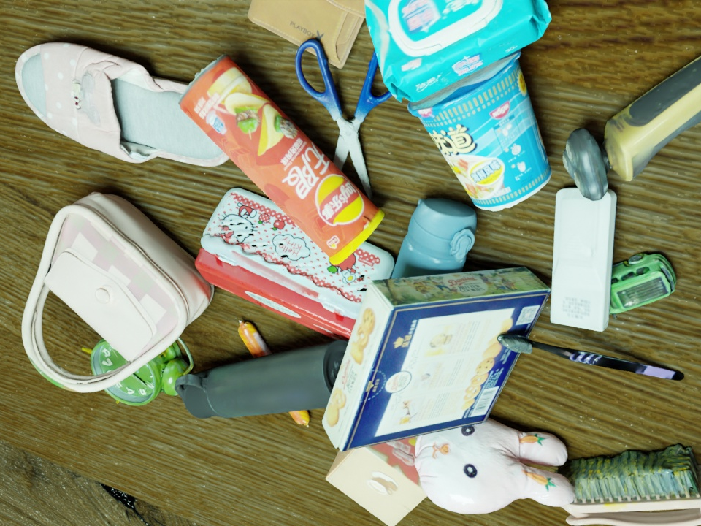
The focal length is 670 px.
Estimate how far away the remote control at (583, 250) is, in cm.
59.4
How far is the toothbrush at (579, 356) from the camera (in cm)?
62.6
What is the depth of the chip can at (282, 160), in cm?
64.2
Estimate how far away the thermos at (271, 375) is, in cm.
75.8
